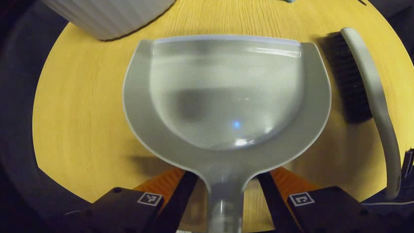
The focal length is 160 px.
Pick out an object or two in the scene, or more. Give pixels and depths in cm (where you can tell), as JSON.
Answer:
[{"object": "desk", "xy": [80, 117]}, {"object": "broom", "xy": [376, 87]}, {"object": "dustpan", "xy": [226, 92], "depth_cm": 15.1}, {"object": "desktop", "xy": [75, 92]}]

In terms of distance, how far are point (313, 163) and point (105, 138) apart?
0.255 metres

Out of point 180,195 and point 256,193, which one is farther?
point 256,193

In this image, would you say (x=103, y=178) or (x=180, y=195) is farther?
(x=103, y=178)

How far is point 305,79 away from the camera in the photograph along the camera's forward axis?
13.6 cm

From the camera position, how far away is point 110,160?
0.543ft

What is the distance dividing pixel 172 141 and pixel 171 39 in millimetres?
123

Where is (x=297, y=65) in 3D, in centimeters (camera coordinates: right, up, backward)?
(9.7, 6.3, -14.0)

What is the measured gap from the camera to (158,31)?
0.599ft

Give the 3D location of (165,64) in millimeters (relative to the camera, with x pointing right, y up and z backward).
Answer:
(-48, 64, -159)

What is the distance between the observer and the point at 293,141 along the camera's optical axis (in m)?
0.118

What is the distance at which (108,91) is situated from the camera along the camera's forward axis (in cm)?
18.0

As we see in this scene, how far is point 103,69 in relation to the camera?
7.31 inches

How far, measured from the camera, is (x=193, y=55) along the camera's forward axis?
0.155 meters

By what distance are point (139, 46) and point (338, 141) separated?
26.5 cm

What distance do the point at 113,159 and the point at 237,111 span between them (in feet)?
0.547

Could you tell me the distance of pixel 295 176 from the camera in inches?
3.89

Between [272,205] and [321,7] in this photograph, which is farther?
[321,7]
